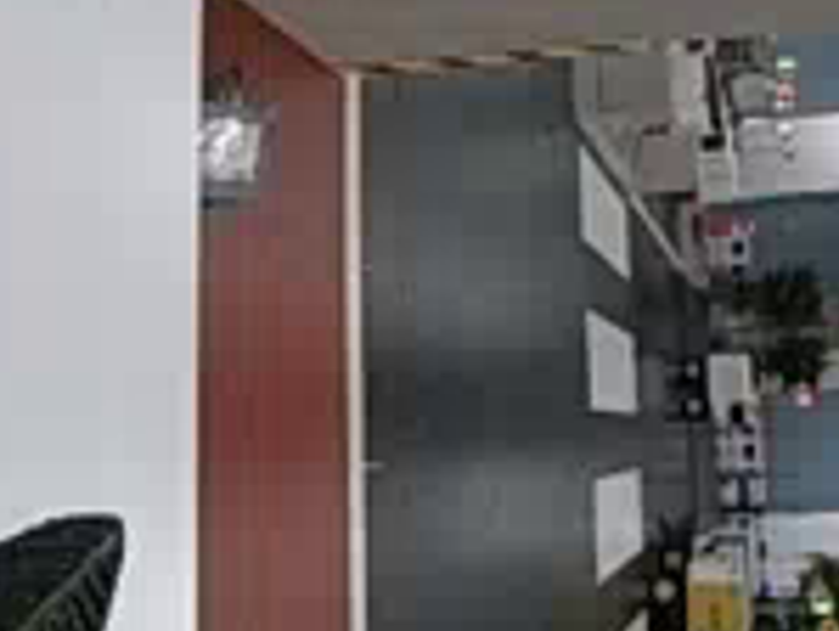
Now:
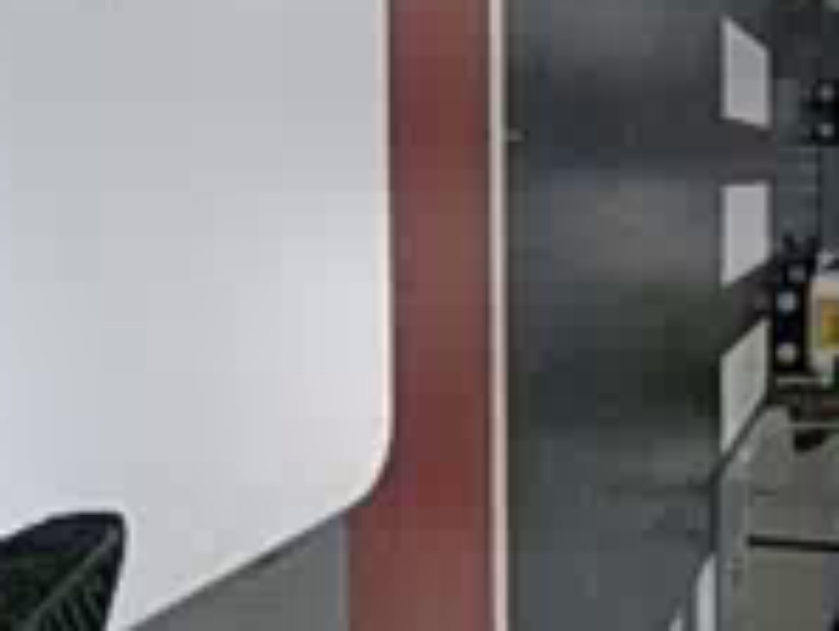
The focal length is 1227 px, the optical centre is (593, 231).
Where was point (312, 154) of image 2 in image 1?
out of view
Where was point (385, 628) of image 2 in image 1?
out of view
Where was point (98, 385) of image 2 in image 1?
out of view
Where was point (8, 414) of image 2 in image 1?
out of view
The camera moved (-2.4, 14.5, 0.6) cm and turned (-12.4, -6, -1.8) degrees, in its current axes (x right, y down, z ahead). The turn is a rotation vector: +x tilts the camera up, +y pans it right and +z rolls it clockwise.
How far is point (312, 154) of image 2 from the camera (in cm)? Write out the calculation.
Match in image 1: out of view, so can't triangulate
Depth by eye: about 54.7 cm
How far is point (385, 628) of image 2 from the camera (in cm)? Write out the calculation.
Match in image 1: out of view, so can't triangulate
Depth by eye: about 279.4 cm
